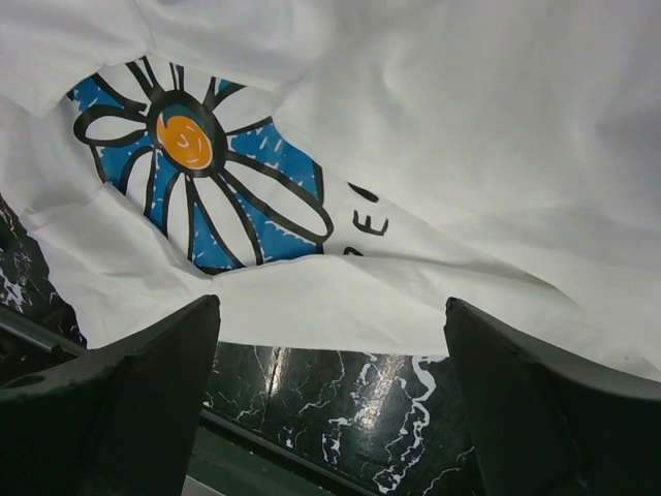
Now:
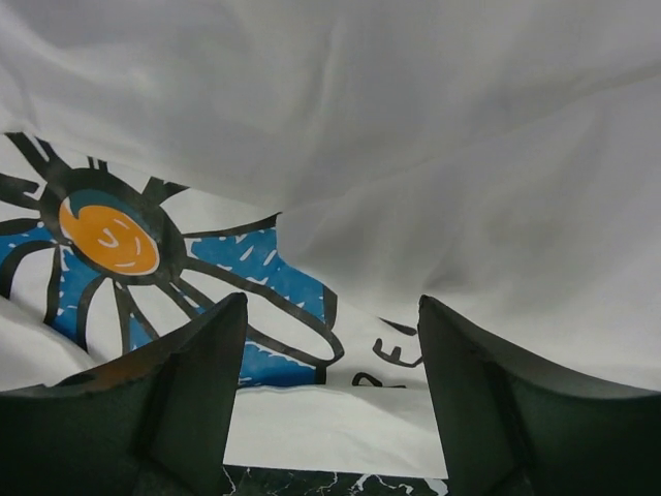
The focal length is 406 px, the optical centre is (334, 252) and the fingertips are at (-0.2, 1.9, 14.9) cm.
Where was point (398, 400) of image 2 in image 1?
[376, 269]
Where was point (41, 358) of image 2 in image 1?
[140, 241]
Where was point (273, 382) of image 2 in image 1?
[285, 256]
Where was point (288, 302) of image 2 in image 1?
[292, 182]
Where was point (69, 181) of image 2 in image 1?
[163, 100]
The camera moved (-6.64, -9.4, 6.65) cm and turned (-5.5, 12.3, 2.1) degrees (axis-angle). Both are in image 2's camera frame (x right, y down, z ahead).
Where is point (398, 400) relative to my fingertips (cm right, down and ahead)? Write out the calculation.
In image 1: (376, 269)
Lens distortion: small
Without the rotation = (376, 269) rotated by (5.5, -12.3, -2.1) degrees = (288, 230)
Shift in y = 230 - 400 = -170 px
Pixels from centre = 230 - 252 = -22 px
Depth = (focal length × move down - pixels from centre × move ahead) / shift = (406 × (-9.4) - (-22) × 6.65) / (-170) = (-3816.4 - (-146.3)) / (-170) = -3670.1 / (-170) = 21.6 cm
Right of the camera = (x - centre x) × depth / focal length = (398 - 334) × 21.6 / 406 = 3.4 cm
Down from the camera = (y - centre y) × depth / focal length = (400 - 252) × 21.6 / 406 = 7.9 cm
From the fingertips = (right, down, depth) - fingertips = (3.4, 7.9, 21.6) - (-0.2, 1.9, 14.9) = (3.6, 6.0, 6.7) cm
Between the fingers? no
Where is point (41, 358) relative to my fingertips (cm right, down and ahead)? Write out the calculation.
In image 1: (140, 241)
Lens distortion: small
Without the rotation = (140, 241) rotated by (5.5, -12.3, -2.1) degrees = (16, 207)
Shift in y = 207 - 358 = -151 px
Pixels from centre = 207 - 252 = -45 px
Depth = (focal length × move down - pixels from centre × move ahead) / shift = (406 × (-9.4) - (-45) × 6.65) / (-151) = (-3816.4 - (-299.25)) / (-151) = -3517.15 / (-151) = 23.3 cm
Right of the camera ≈ -17.1 cm
Down from the camera ≈ 6.2 cm
From the fingertips = (right, down, depth) - fingertips = (-17.1, 6.2, 23.3) - (-0.2, 1.9, 14.9) = (-16.9, 4.3, 8.4) cm
Between the fingers? no
